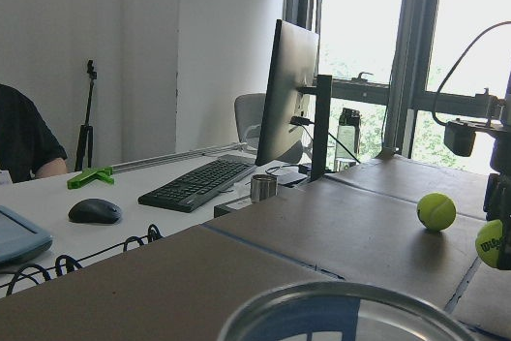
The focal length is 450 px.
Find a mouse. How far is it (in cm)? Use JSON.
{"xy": [92, 210], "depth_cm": 96.0}
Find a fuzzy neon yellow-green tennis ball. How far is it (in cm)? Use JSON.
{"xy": [436, 213], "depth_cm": 77.7}
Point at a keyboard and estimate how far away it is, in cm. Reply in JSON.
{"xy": [187, 192], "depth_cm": 114.4}
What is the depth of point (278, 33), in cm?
95.6
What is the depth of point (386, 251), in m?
0.702
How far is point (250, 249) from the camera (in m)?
0.665
